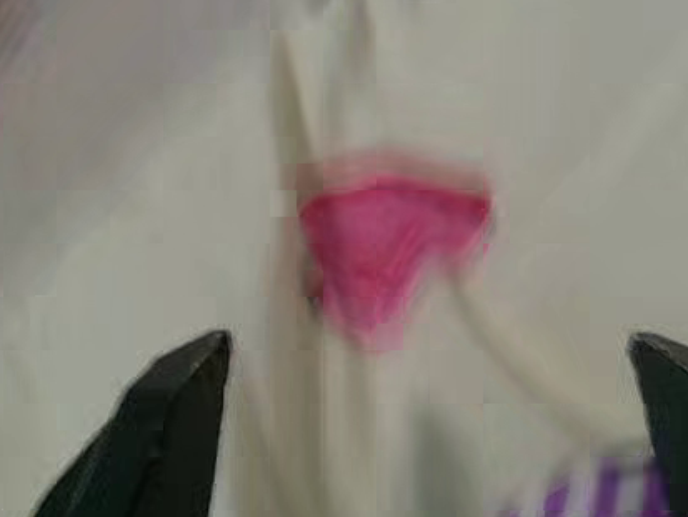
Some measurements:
straight-line distance the spot at [575, 487] to the spot at [44, 502] (metres): 0.084
depth of the spot at [490, 384] (metres): 0.153
depth of the spot at [44, 502] (metres): 0.077
depth of the spot at [372, 406] (metres): 0.171
distance from camera to the spot at [575, 487] (metres): 0.115
